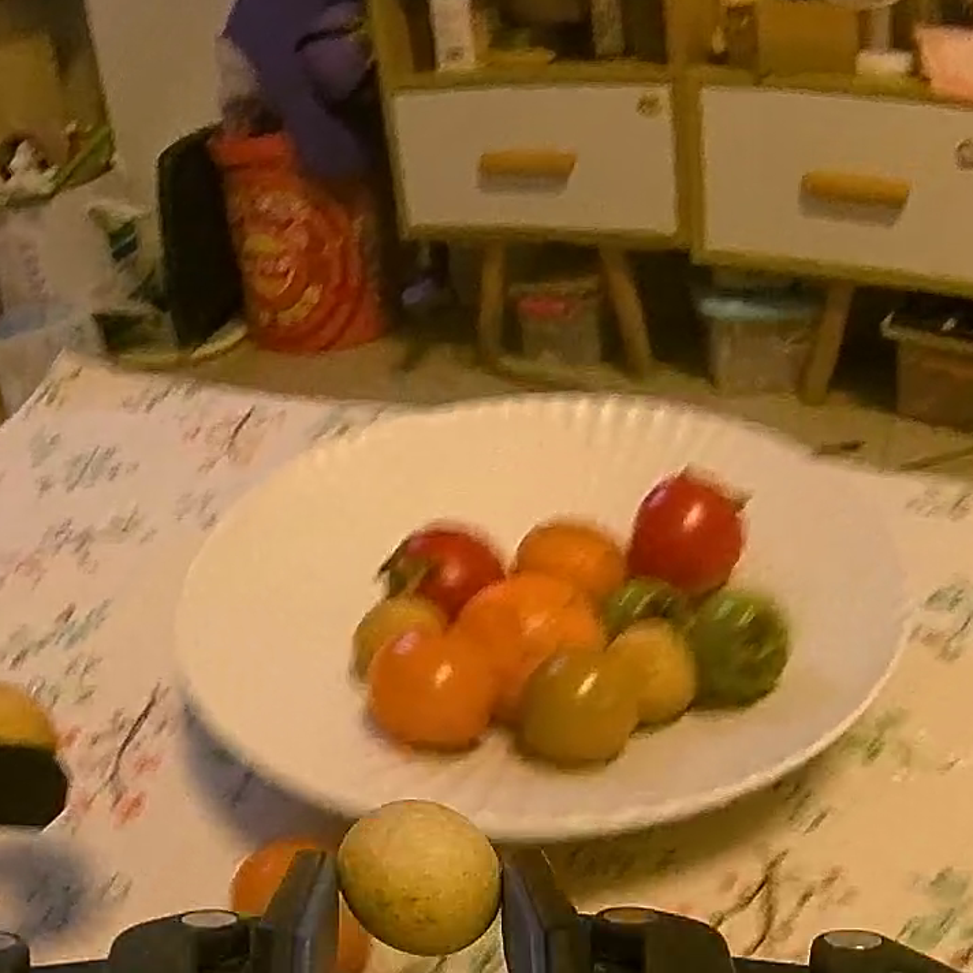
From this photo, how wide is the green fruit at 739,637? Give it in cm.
Around 2.5 centimeters
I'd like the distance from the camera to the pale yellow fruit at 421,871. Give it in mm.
Around 137 millimeters
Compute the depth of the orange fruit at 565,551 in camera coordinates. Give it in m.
Around 0.301 meters
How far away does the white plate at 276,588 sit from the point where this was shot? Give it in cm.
Around 31.6 centimeters
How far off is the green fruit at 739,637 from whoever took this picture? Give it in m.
Around 0.245 meters
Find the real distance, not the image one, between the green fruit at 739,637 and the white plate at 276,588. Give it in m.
Around 0.144 meters
